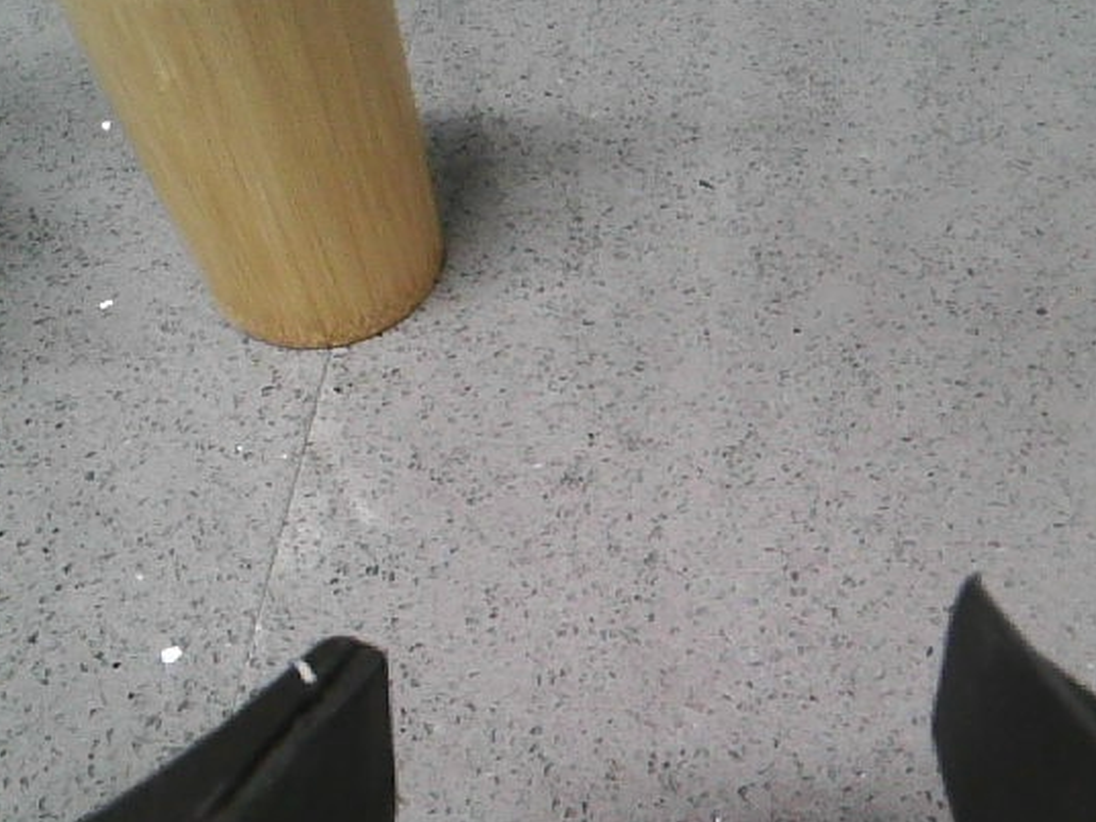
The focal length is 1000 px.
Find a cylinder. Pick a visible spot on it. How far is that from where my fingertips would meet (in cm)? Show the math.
Where the fingertips would meet: pixel (663, 702), depth: about 11.7 cm
Cylinder: pixel (256, 82), depth: about 24.8 cm
Forward = object depth - fingertip depth = 24.8 - 11.7 = 13.1 cm
Right of the fingertips: about -9.6 cm
Down from the fingertips: about -11.6 cm
Total distance = sqrt(forward^2 + right^2 + down^2) = sqrt(13.1^2 + (-9.6)^2 + (-11.6)^2) = 20.0 cm
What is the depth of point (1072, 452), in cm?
31.3
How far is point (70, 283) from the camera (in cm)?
35.0
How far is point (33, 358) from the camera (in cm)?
33.2
